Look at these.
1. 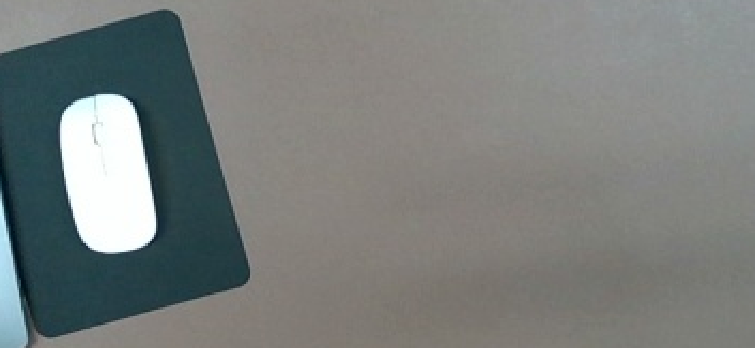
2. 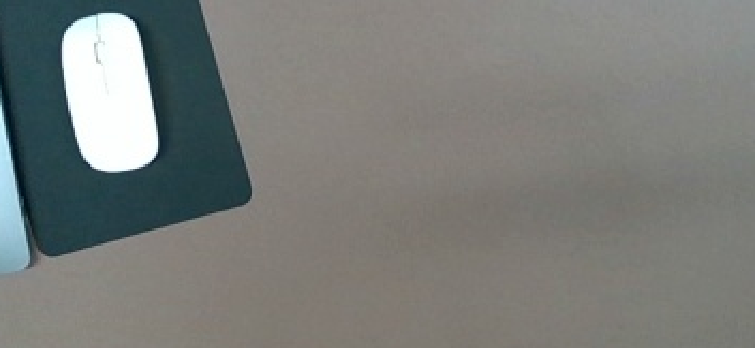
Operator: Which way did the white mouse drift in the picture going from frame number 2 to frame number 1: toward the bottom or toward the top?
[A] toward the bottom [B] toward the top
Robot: A
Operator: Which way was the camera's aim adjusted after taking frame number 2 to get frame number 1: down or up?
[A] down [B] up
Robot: B
